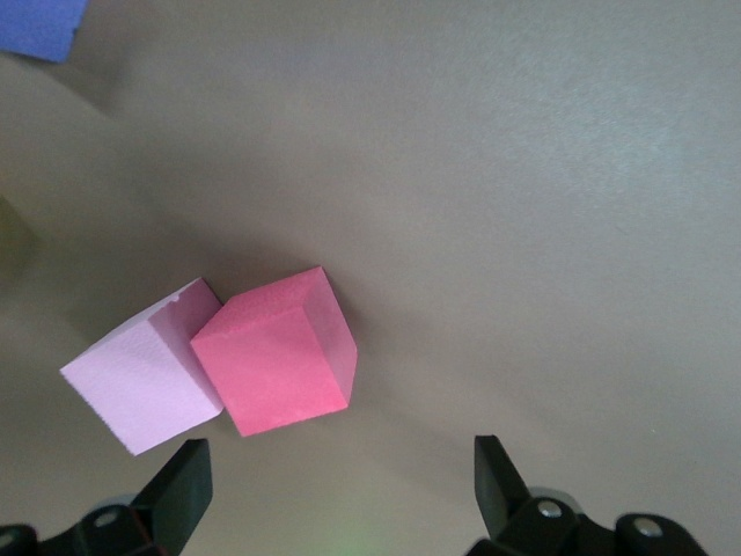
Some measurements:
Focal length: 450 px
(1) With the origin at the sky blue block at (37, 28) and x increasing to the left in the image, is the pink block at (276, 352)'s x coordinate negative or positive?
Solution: Negative
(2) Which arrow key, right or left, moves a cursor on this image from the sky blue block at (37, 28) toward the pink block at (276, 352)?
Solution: Right
